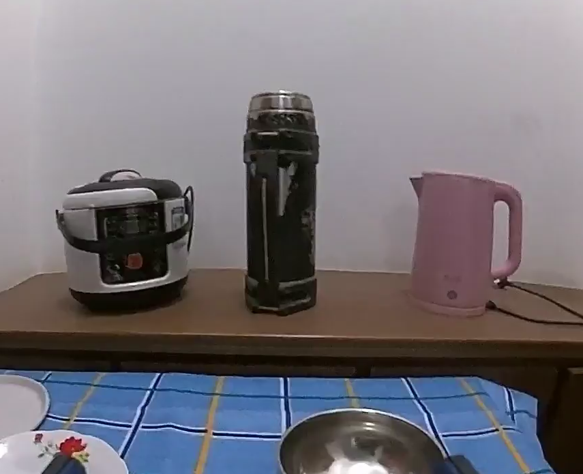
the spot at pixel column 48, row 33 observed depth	84 cm.
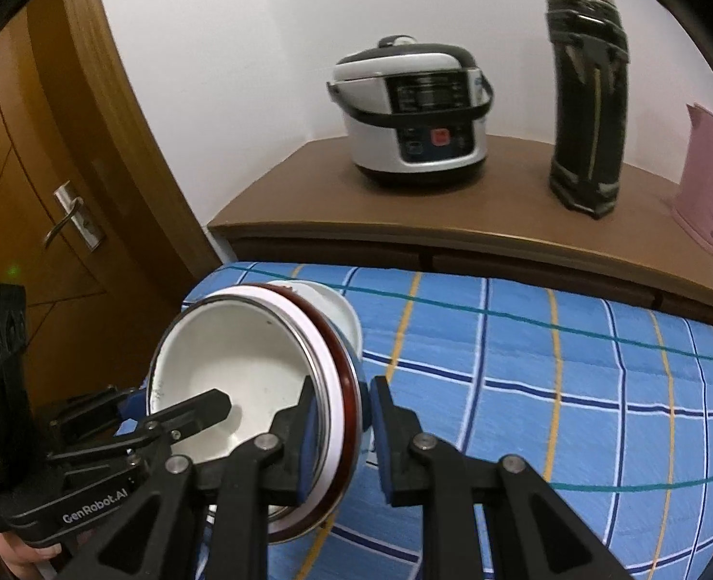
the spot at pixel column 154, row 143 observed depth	33 cm.
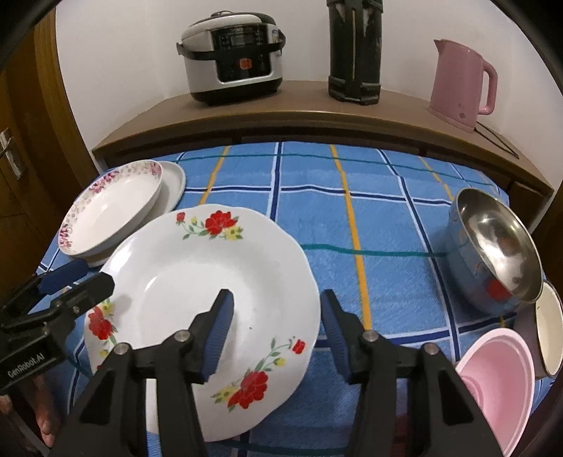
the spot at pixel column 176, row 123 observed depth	32 cm.
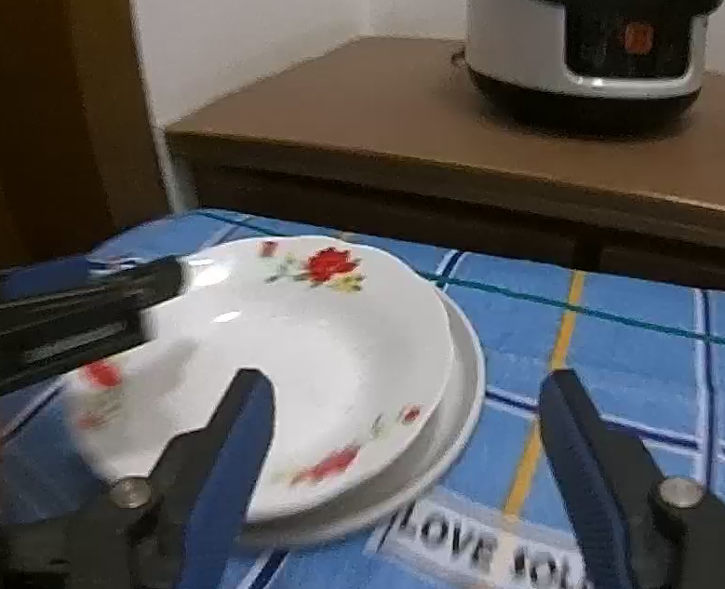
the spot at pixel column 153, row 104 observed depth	46 cm.
